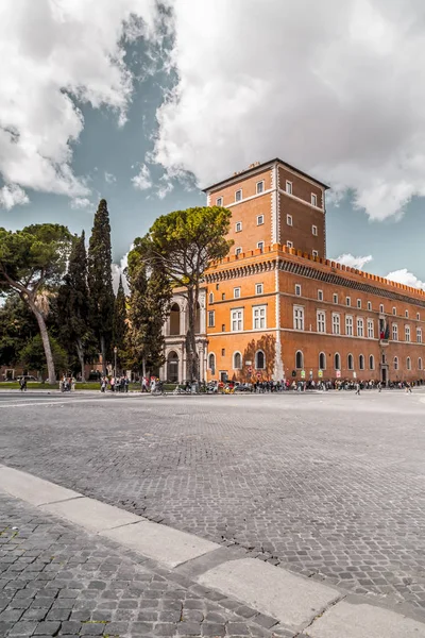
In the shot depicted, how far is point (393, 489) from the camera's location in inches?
229

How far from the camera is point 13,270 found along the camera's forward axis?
3775 cm

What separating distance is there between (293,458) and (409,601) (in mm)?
4699

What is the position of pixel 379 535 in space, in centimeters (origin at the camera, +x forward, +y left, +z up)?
(423, -162, -209)

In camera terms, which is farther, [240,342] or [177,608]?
[240,342]

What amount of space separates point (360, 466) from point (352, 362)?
1803 inches

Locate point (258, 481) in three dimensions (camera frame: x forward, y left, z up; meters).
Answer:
(6.12, -0.65, -2.27)

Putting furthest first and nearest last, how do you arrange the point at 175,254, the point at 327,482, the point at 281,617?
the point at 175,254
the point at 327,482
the point at 281,617

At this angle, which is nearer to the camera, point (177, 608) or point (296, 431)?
point (177, 608)

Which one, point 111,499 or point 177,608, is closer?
point 177,608

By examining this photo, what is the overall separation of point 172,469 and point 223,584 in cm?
369

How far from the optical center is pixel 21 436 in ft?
32.9

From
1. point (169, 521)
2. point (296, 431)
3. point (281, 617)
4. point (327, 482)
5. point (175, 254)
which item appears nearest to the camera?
point (281, 617)

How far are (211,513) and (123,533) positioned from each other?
1.06 m

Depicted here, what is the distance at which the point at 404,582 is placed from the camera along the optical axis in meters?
3.29

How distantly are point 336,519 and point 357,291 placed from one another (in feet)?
168

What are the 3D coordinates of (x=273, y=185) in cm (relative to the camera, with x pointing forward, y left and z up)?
(4647, -648, 1415)

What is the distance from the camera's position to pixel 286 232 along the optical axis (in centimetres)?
4738

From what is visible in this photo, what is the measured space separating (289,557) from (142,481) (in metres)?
2.91

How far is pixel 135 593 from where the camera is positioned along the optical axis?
3.05 meters

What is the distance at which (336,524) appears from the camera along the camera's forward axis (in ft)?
14.7

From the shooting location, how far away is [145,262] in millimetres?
37438

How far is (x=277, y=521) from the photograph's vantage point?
14.9ft
